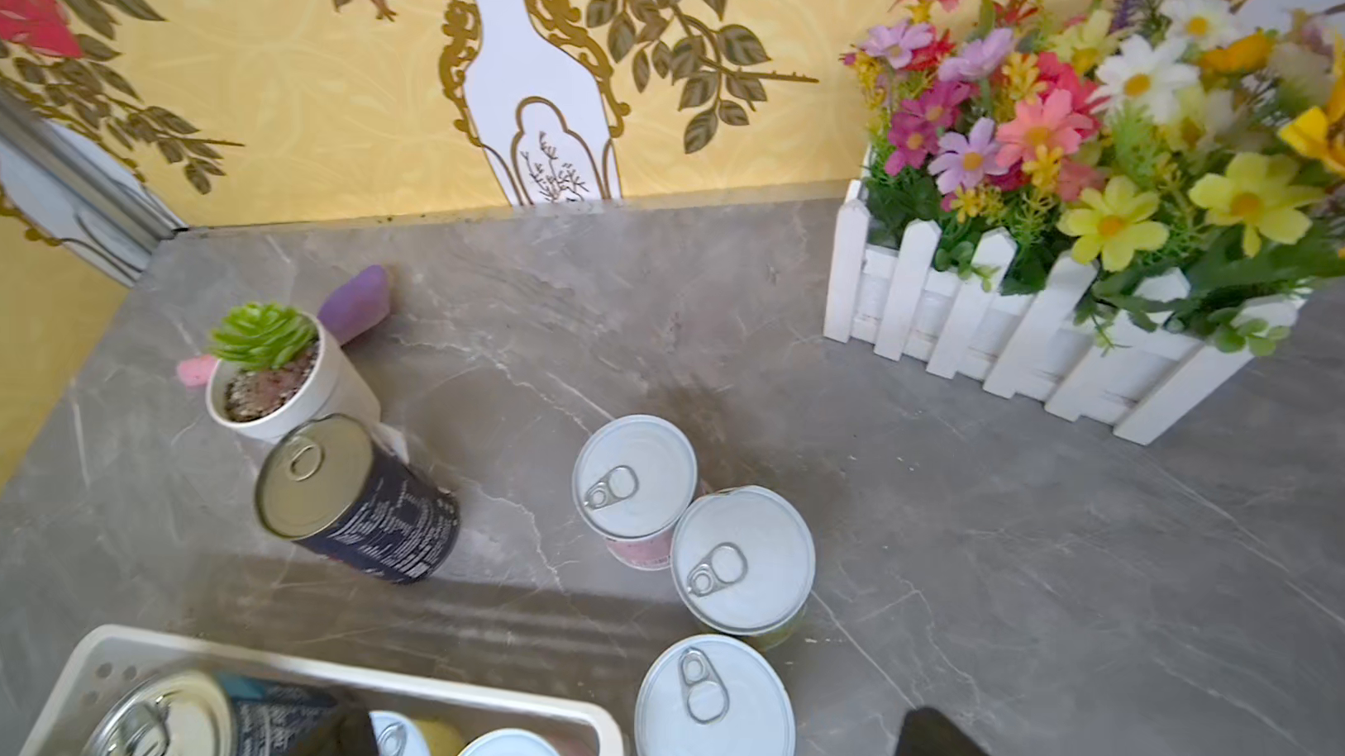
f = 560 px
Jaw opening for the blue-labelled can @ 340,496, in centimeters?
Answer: Somewhere near 7.0 cm.
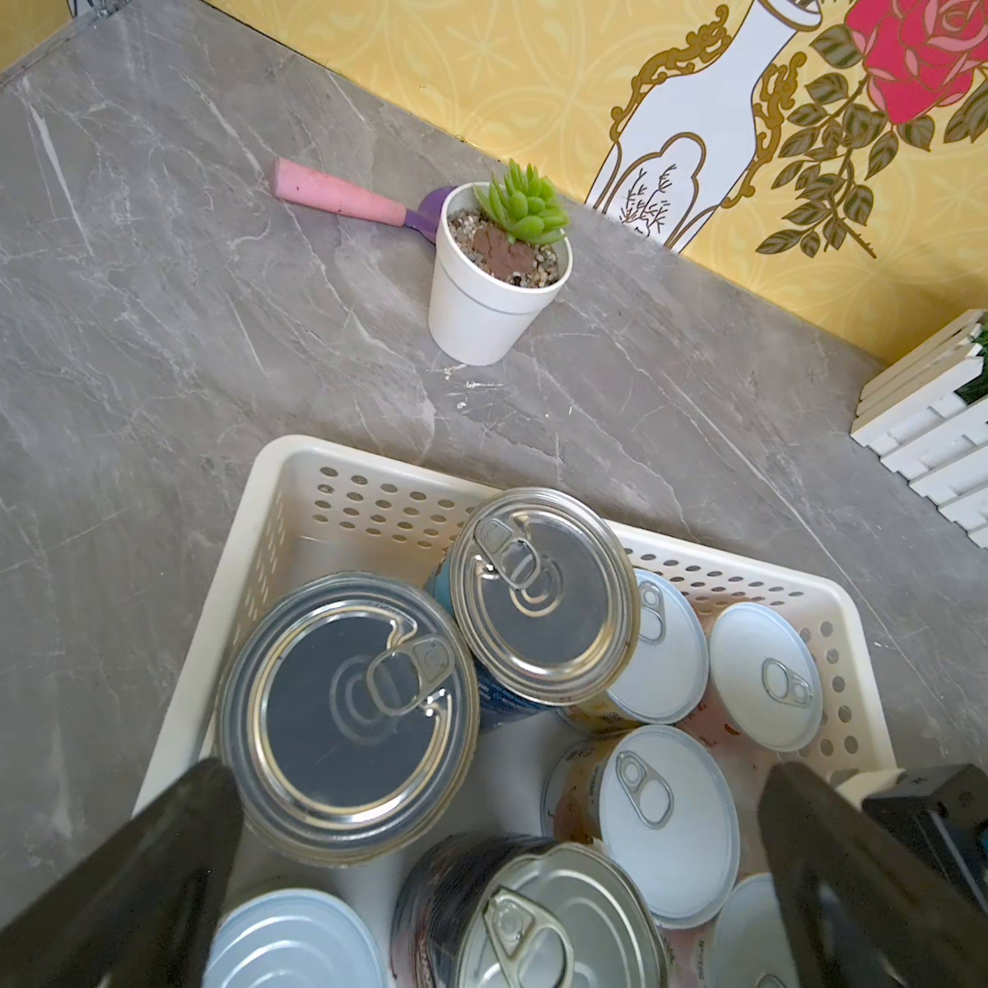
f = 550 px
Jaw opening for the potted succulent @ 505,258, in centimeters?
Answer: Somewhere near 8.9 cm.
